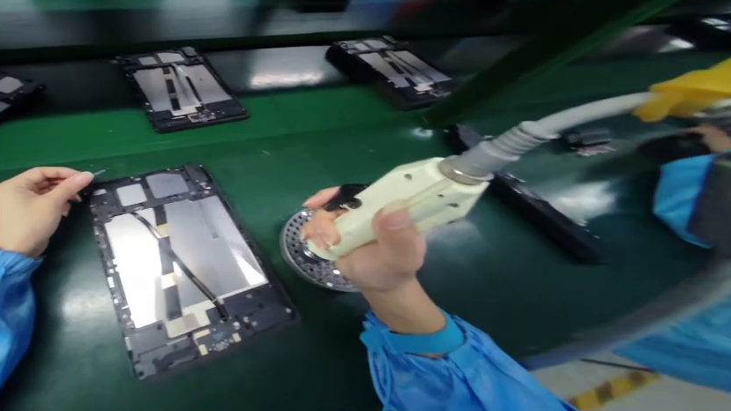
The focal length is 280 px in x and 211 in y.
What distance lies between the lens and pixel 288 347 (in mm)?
271

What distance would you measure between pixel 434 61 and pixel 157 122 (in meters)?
1.219

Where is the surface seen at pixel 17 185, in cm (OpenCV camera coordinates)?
(-27.6, -1.2, 13.7)

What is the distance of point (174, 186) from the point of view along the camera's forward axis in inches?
10.86

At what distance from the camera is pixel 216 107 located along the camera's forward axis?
1.212 ft

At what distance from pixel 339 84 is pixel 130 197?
0.456m

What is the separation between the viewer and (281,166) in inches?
15.23

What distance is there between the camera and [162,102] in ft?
1.064

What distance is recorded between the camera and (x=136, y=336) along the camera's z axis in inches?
8.10

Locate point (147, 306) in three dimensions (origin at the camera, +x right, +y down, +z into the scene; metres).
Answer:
(-0.179, 0.131, 0.219)

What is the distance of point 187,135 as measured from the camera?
331 millimetres

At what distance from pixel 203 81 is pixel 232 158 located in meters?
0.210

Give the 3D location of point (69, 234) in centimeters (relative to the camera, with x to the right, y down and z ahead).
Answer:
(-27.7, 5.3, 19.7)

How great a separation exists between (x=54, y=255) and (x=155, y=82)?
0.371 meters

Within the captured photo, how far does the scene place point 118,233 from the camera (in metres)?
0.224

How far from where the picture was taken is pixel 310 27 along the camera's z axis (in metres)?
0.779
